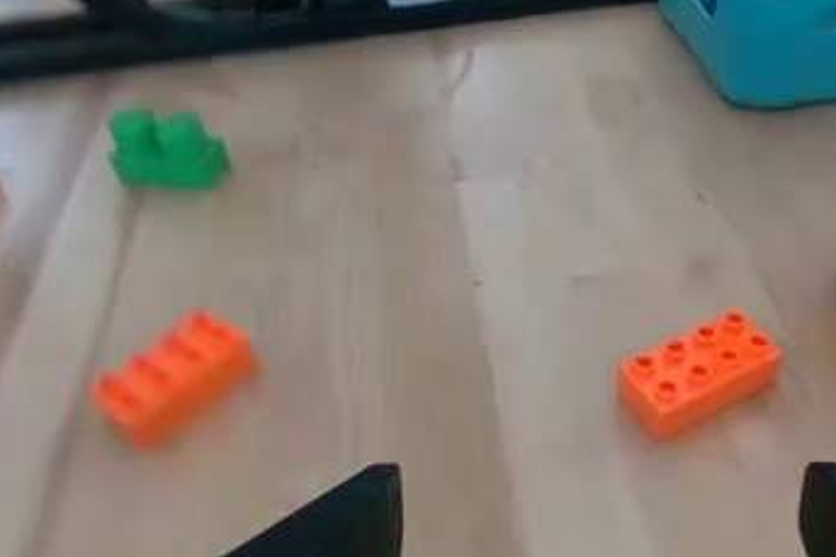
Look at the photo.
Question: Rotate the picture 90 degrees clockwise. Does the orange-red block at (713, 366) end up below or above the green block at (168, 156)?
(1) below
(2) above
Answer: 1

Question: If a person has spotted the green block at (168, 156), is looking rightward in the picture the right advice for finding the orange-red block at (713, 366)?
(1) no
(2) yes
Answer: 2

